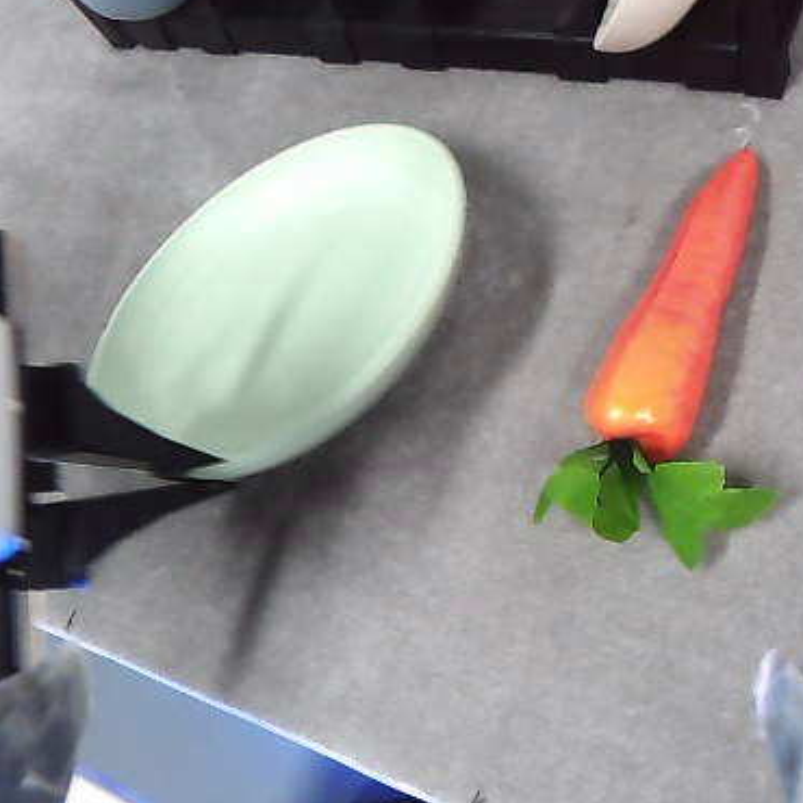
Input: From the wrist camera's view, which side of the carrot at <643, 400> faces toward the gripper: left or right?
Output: left
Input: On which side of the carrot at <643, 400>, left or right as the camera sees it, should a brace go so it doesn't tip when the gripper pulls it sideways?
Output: left
